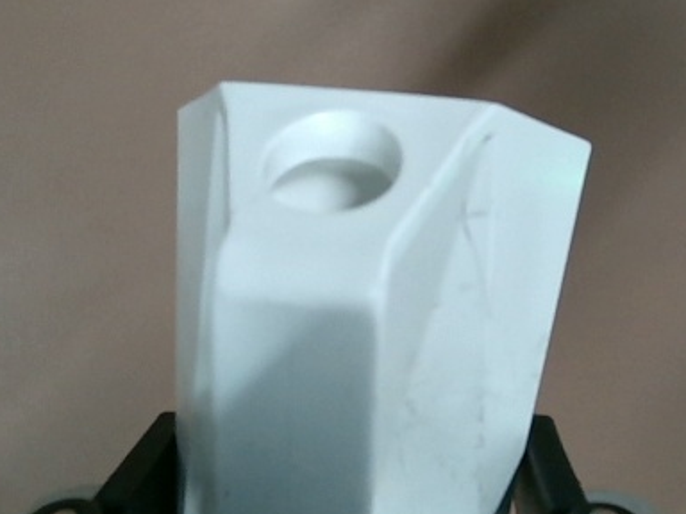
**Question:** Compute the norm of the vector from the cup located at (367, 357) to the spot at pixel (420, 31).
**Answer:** Somewhere around 436 mm.

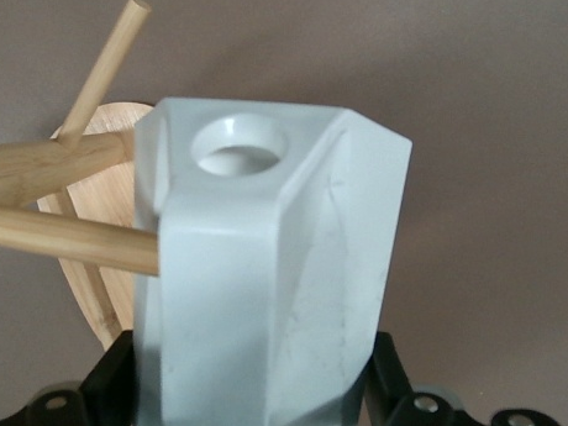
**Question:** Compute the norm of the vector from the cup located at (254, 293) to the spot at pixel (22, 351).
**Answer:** Somewhere around 349 mm.

